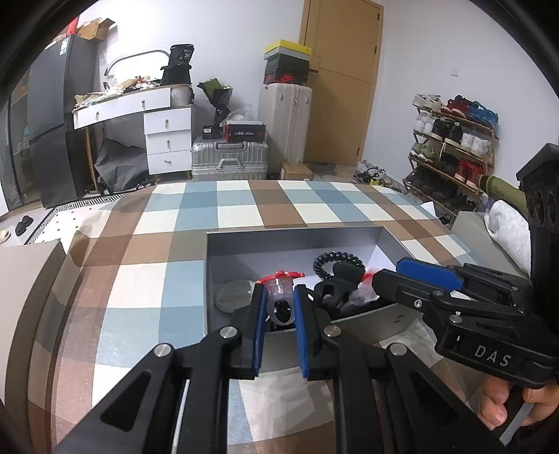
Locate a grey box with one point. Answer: (x=293, y=240)
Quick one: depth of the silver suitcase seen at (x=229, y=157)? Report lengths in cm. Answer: 118.8 centimeters
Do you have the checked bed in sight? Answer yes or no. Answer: yes
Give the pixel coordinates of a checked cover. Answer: (x=146, y=244)
